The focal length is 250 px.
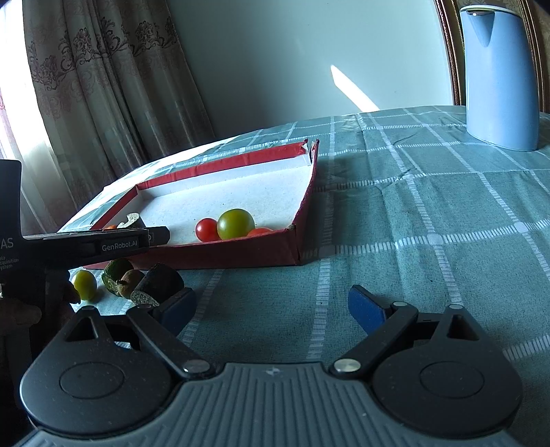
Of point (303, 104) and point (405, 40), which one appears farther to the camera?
point (303, 104)

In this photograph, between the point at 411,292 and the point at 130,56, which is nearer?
the point at 411,292

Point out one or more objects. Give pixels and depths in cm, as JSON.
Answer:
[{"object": "small yellow-green tomato", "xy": [85, 284], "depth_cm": 22.4}, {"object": "checked green tablecloth", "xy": [430, 213], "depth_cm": 19.7}]

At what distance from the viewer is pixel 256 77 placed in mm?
1059

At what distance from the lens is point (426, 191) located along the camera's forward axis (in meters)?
0.22

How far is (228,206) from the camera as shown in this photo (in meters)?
0.31

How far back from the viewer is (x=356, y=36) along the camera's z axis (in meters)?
0.75

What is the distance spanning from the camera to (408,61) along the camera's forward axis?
2.343ft

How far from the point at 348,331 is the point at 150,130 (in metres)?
1.16

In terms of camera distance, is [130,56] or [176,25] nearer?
[130,56]

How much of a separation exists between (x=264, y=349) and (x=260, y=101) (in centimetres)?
120.1

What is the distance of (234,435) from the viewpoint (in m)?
0.04

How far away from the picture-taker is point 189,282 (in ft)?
0.70

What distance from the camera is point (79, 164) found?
81.4cm

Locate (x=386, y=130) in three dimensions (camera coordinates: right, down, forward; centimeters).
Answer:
(19.9, -17.2, 39.5)

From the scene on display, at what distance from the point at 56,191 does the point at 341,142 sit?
3.341 ft

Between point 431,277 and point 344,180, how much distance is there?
16.7 cm

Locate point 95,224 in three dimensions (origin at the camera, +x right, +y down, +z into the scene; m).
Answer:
(-0.269, -0.008, 0.326)
